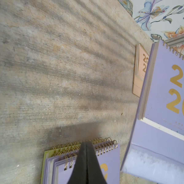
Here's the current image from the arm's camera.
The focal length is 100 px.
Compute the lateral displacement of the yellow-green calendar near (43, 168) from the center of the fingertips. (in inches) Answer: 2.9 in to the left
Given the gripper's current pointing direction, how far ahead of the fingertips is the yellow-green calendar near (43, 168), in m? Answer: 0.036 m
